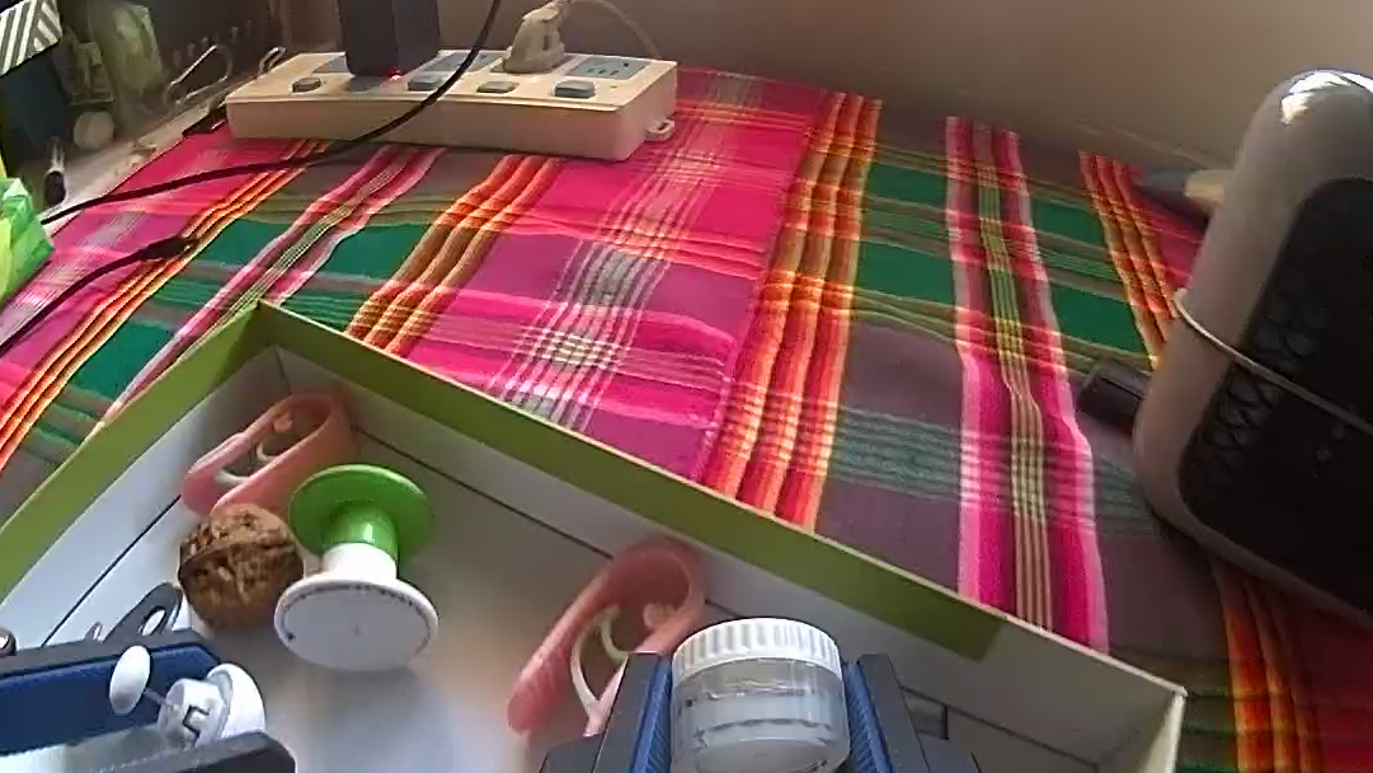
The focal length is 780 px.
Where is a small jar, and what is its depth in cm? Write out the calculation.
Position in the image: (756, 704)
Edge pixels: (675, 702), (845, 702)
Apparent size = 845 - 675 = 170 px
Actual size ≈ 2.5 cm
Depth = focal length × actual size / apparent size = 780 × 2.5 / 170 = 11.5 cm
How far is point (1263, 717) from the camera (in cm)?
15.8
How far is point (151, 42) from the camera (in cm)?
33.9
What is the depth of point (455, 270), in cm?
25.3
